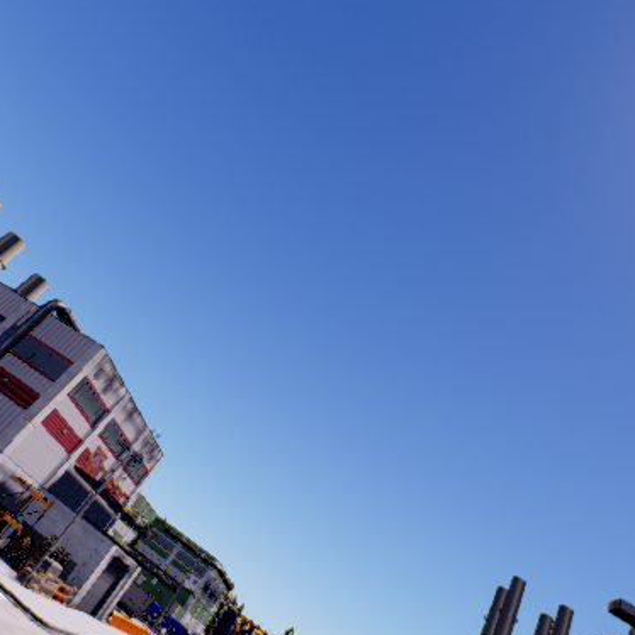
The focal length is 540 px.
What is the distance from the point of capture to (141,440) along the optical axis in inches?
2259

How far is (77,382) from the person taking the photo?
141 feet

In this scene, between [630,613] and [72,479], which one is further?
[72,479]

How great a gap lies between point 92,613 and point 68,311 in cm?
2506

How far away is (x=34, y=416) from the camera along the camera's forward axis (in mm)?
40481

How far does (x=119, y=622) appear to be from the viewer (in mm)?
52594

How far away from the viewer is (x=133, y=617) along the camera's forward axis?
81607 mm

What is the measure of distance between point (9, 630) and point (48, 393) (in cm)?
2041

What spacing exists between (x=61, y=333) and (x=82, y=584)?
18955 millimetres

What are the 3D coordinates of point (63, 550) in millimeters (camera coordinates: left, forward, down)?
(18840, 41374, 16829)

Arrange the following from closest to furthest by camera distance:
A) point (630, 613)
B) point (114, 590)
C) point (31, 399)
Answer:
point (630, 613)
point (31, 399)
point (114, 590)

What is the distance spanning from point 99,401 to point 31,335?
801cm

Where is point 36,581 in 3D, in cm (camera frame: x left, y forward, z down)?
(1818, 3625, 1663)

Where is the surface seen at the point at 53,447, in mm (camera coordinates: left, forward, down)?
(21552, 44635, 10195)

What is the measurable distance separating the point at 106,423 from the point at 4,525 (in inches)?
413

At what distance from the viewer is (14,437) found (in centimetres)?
3961

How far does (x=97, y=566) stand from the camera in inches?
1682

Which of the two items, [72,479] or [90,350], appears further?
[72,479]

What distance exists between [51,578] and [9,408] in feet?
40.3

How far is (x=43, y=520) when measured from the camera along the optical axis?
44.5 m

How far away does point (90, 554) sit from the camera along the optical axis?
43314 millimetres

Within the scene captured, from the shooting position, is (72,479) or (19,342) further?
(72,479)

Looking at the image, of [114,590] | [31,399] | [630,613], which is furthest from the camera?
[114,590]
